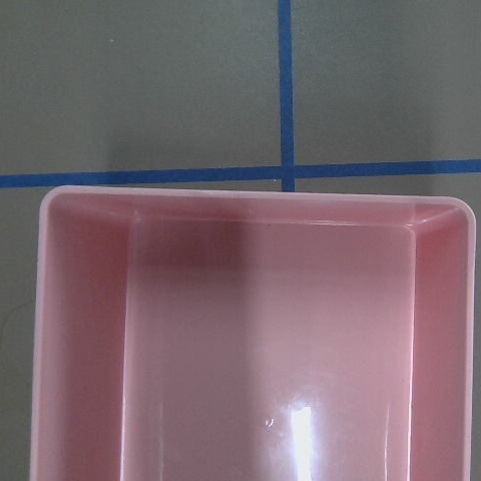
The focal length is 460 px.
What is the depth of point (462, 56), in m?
0.360
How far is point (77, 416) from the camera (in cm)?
30.3
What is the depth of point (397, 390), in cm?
35.5
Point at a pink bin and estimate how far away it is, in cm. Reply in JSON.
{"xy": [230, 336], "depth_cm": 35.9}
